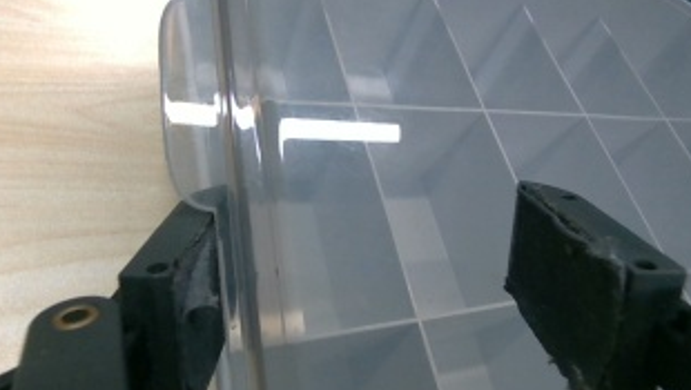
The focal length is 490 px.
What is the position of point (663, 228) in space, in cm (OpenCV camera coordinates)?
(15.7, 1.6, 24.1)

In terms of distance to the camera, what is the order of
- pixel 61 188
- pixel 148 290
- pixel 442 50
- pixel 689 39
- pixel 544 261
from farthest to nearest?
pixel 689 39 > pixel 442 50 > pixel 61 188 > pixel 544 261 > pixel 148 290

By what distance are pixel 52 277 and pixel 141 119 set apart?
76 millimetres

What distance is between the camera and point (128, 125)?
204 mm

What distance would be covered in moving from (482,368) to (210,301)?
0.507ft

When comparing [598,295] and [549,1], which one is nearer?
[598,295]

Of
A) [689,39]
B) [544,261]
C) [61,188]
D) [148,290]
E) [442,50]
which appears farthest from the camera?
[689,39]

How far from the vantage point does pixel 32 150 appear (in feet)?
0.603

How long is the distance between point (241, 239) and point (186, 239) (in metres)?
0.013

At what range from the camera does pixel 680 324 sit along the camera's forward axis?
69 millimetres

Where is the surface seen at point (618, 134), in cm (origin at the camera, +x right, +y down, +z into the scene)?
(14.1, -3.1, 25.1)

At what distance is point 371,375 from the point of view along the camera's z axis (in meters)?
0.176

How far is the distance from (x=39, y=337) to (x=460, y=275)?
0.190 meters

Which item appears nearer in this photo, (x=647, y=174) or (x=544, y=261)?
(x=544, y=261)

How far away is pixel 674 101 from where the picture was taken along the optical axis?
0.264 meters

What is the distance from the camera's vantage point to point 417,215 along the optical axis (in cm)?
23.3

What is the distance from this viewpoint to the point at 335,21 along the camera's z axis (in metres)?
0.211

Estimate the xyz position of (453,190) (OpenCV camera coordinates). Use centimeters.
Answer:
(5.1, -0.2, 23.0)

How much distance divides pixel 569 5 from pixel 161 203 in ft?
0.750

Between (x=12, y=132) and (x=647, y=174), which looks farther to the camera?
(x=647, y=174)

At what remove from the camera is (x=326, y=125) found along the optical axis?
197 mm

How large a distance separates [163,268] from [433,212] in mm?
178

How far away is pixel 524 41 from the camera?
0.249 meters
